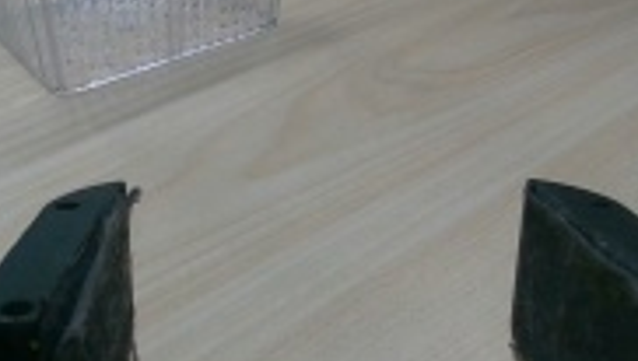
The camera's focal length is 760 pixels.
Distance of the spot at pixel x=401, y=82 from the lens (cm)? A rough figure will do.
28 centimetres
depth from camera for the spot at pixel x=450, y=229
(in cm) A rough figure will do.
22 centimetres
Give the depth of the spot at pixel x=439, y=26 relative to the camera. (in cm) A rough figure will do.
32 centimetres
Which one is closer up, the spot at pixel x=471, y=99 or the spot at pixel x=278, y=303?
the spot at pixel x=278, y=303
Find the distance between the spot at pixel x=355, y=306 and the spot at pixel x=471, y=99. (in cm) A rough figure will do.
11 centimetres
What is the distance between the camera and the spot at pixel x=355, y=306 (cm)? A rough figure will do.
19 centimetres
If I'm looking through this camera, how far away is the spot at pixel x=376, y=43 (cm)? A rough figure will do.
30 centimetres
